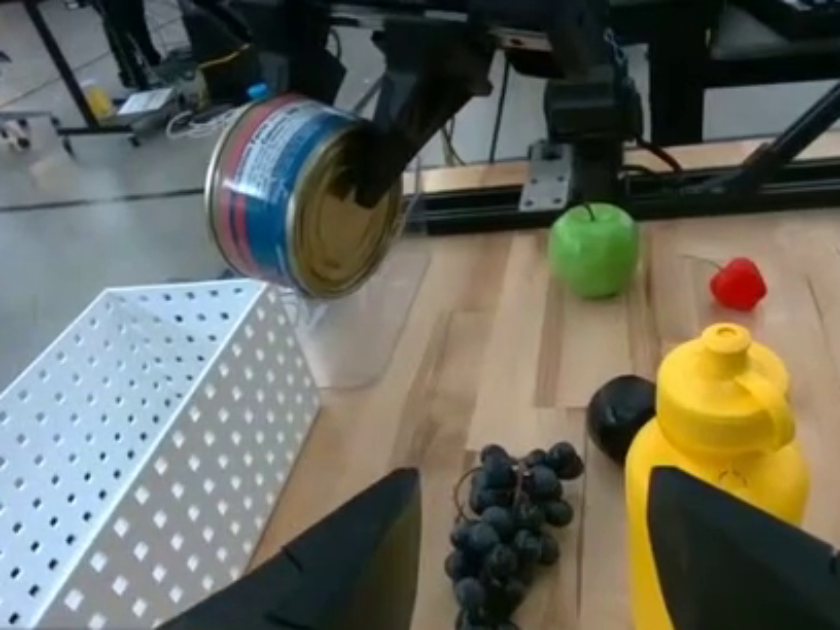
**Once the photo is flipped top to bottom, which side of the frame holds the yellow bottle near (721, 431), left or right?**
right

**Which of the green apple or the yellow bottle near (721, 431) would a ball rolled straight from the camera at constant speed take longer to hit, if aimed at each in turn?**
the green apple

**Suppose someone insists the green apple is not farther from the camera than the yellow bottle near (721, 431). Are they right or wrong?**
wrong

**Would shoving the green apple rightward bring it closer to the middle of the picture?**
no

